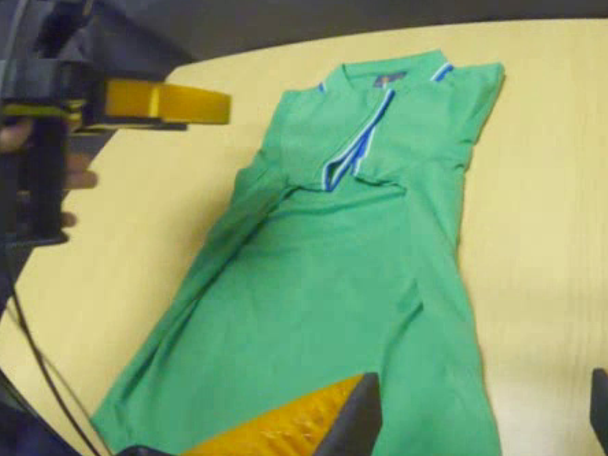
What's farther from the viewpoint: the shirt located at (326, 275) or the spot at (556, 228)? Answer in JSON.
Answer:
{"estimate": "shirt located at (326, 275)"}
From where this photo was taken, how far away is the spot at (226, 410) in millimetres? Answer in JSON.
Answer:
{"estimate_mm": 325}
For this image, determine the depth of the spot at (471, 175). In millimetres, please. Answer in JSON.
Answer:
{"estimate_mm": 361}
